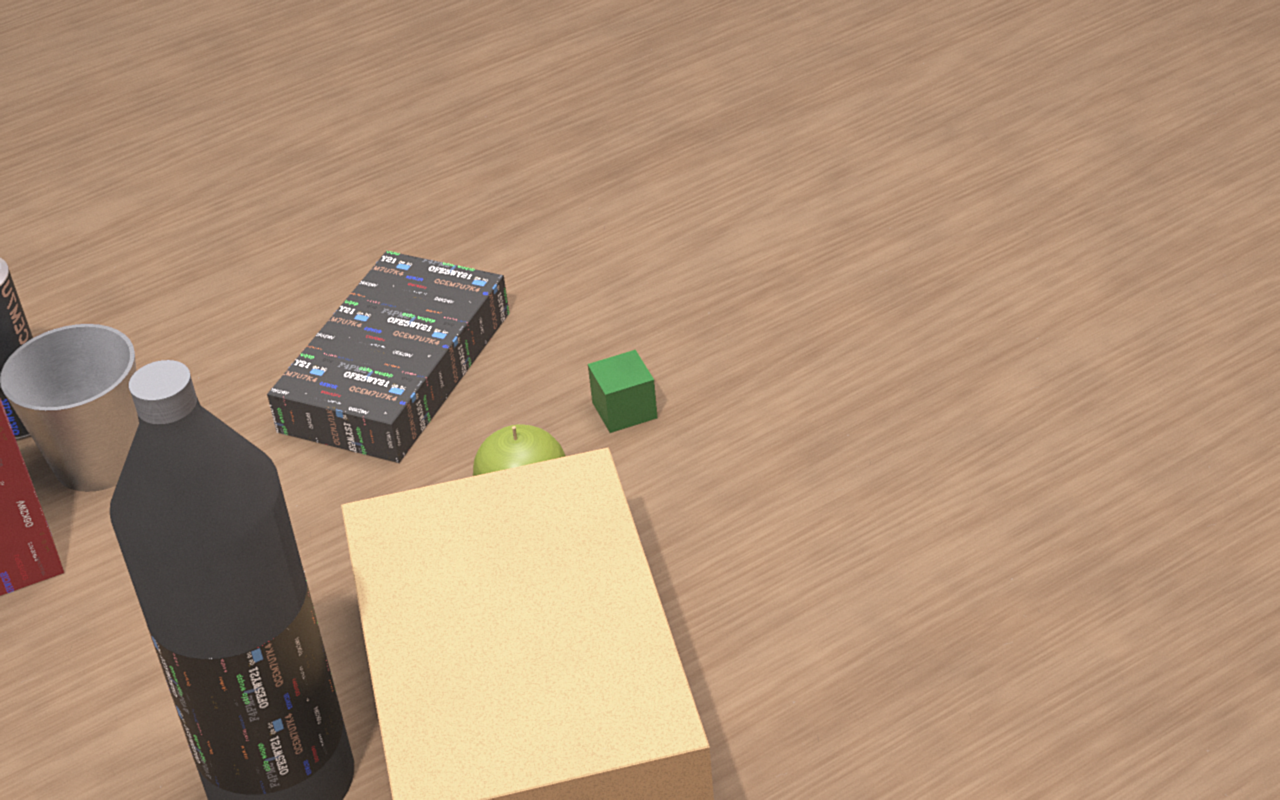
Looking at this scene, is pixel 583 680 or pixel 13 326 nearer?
pixel 583 680

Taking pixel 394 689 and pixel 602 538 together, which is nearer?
pixel 394 689

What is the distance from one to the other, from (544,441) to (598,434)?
8.9 cm

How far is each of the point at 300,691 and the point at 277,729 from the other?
0.03m

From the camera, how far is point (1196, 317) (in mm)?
1440

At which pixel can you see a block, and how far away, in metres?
[622, 391], 1.373 metres

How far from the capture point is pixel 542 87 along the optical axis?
1.74 metres

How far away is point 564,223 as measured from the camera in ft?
5.20

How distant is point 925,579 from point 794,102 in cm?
56.3

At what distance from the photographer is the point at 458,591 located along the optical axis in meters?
1.18

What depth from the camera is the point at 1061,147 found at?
5.290 feet

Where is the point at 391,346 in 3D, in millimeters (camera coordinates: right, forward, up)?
(-177, 1423, 38)

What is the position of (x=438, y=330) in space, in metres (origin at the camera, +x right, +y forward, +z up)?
(-0.145, 1.432, 0.050)

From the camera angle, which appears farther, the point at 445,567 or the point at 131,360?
the point at 131,360

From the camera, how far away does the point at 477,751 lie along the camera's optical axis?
1084 millimetres

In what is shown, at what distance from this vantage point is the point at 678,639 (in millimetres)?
1243

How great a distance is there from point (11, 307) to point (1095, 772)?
0.78 metres

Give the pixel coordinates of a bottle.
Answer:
(227, 600)

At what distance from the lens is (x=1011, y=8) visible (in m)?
1.78
